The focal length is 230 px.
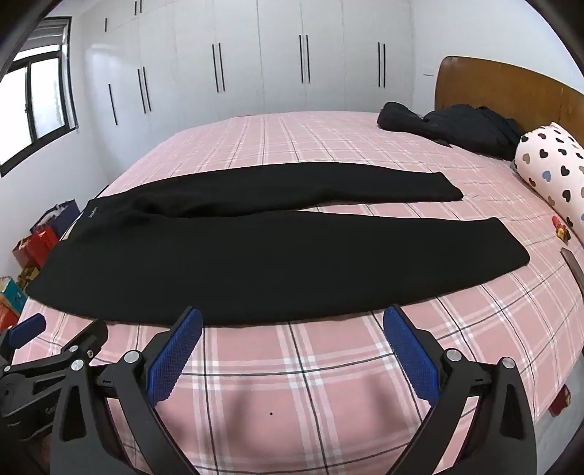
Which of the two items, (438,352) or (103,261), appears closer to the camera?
(438,352)

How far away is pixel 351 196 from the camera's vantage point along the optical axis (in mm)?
363

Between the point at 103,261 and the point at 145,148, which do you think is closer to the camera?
the point at 103,261

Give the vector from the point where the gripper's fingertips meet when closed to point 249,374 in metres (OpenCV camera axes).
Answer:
(-0.035, 0.067, 0.033)

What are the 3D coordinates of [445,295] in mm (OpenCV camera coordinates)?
(172, 55, 211)

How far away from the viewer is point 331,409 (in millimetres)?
137

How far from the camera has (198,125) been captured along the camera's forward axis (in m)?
1.807

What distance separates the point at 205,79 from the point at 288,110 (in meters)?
0.842

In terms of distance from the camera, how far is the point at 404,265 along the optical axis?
0.795ft

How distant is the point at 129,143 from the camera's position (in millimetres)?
1755

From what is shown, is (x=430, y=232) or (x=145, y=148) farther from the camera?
(x=145, y=148)

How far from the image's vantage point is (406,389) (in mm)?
140

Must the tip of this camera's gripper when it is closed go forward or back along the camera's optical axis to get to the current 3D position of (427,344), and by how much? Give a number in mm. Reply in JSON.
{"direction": "back", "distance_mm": 53}

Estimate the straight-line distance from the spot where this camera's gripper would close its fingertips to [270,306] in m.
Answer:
0.087

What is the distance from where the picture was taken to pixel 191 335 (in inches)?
4.05

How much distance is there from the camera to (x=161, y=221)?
0.311 metres

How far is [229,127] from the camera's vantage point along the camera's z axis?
0.949 meters

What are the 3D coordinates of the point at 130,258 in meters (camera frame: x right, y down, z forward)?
(-0.219, 0.017, 0.253)

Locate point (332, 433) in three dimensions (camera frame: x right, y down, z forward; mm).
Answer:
(29, 134, 121)

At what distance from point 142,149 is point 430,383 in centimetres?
259.8

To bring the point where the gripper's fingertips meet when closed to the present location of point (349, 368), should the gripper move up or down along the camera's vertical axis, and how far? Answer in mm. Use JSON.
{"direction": "down", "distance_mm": 63}

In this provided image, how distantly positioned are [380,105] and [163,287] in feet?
7.812

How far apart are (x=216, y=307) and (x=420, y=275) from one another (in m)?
0.221

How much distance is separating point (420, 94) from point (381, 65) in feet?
1.564

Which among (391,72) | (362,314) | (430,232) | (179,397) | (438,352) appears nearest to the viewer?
(438,352)

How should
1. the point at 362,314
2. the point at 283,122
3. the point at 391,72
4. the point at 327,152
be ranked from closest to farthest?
1. the point at 362,314
2. the point at 327,152
3. the point at 283,122
4. the point at 391,72

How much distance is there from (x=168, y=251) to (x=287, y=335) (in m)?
0.186
